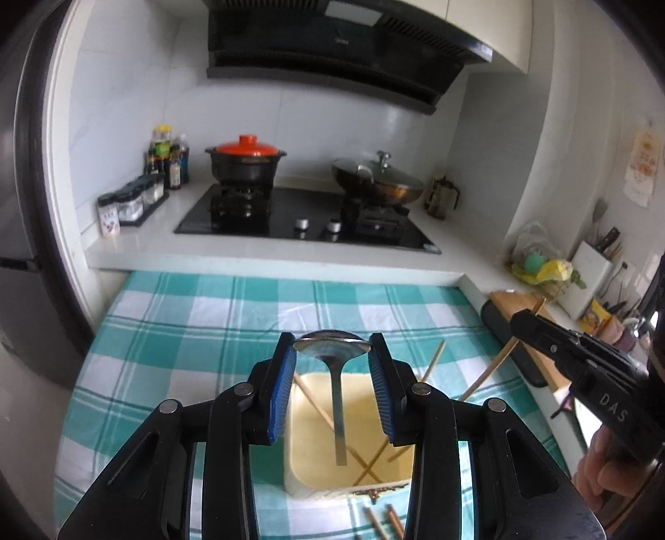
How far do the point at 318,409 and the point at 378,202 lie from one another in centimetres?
61.7

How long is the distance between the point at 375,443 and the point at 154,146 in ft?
3.354

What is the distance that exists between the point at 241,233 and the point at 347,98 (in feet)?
2.290

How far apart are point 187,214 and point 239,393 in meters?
0.703

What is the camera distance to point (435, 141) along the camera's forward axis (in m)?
0.982

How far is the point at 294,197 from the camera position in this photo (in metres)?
0.884

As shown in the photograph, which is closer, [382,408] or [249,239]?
[382,408]

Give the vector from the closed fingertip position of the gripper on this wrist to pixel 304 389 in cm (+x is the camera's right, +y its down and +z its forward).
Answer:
(-2.6, 8.2, 11.2)

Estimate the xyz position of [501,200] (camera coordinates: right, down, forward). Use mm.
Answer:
(613, -270, 745)

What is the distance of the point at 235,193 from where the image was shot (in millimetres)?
698

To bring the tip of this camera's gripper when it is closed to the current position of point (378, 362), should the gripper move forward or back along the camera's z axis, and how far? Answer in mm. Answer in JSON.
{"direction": "back", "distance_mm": 31}

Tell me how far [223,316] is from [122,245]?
13.31 inches

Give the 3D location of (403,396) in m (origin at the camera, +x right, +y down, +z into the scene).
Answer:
(0.024, 0.040, 0.076)

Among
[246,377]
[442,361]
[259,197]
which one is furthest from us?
[259,197]

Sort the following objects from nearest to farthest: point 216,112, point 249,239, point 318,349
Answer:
point 318,349
point 249,239
point 216,112

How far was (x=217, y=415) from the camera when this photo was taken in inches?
2.54

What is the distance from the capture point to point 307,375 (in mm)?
255

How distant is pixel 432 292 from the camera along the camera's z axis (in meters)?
0.647

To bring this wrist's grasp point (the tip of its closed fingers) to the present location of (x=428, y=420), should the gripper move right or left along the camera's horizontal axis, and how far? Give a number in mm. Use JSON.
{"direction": "right", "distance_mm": 29}

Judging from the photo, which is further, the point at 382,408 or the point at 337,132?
the point at 337,132

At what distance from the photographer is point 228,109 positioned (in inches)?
30.65

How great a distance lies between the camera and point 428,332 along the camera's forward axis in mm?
524

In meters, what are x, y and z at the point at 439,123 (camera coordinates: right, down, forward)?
(0.492, -0.680, 0.934)

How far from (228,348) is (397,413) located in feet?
1.276

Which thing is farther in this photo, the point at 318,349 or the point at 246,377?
the point at 246,377

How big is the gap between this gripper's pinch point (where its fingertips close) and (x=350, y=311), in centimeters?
40.9

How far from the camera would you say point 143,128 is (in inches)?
23.52
